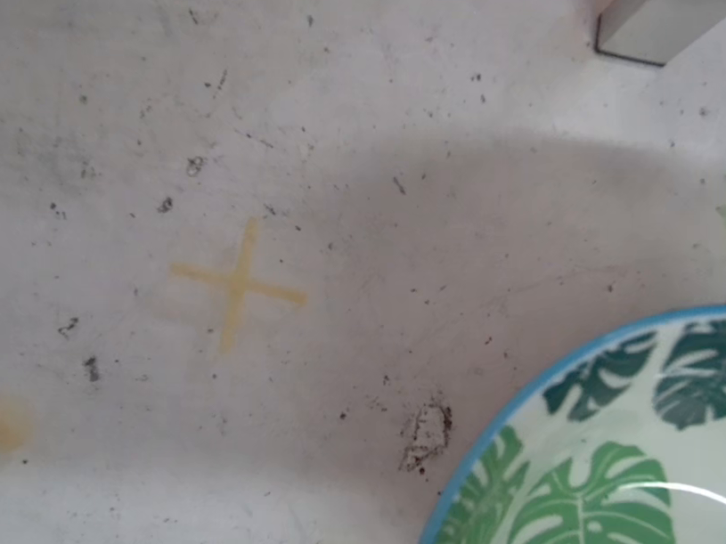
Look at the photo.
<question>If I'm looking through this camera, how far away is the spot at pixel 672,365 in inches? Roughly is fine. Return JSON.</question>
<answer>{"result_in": 4}</answer>
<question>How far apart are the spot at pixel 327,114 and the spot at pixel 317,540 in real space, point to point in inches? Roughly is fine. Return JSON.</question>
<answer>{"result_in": 4}</answer>
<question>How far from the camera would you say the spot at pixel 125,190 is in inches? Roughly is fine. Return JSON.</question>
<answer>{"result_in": 6}</answer>
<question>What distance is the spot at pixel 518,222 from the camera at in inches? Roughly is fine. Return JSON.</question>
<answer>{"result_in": 6}</answer>
